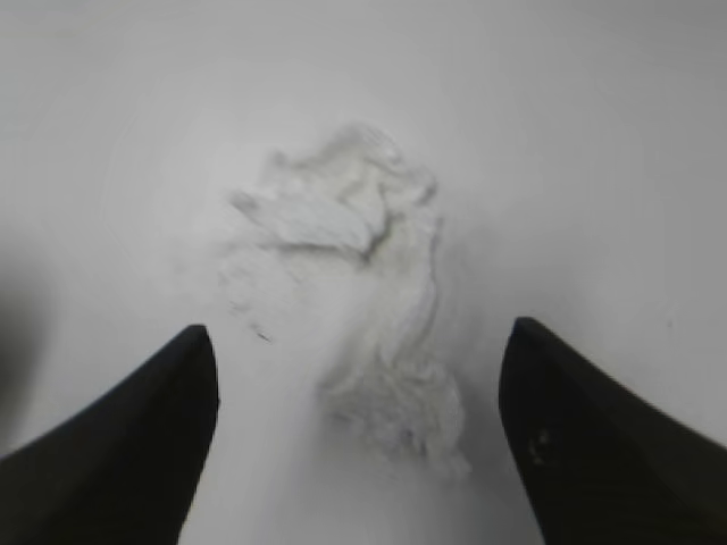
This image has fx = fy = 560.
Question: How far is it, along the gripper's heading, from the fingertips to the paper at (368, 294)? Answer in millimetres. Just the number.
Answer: 110

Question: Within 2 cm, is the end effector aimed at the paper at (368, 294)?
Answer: no

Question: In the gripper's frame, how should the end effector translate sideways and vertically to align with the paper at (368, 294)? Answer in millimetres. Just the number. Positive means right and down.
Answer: 5, 42

